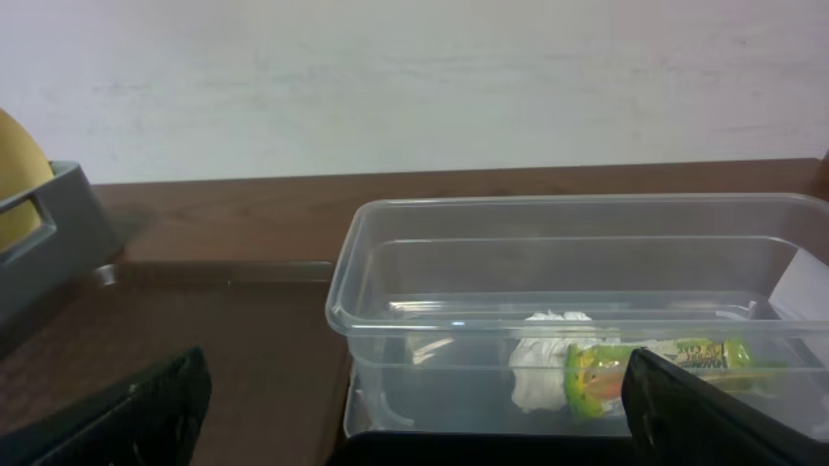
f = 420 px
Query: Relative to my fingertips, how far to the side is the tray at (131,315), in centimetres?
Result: 25.6cm to the left
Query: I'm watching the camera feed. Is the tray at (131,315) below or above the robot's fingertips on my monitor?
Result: above
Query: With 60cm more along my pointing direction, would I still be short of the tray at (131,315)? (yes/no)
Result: no
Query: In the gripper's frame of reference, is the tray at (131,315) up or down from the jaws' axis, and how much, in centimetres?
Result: 15.6cm down
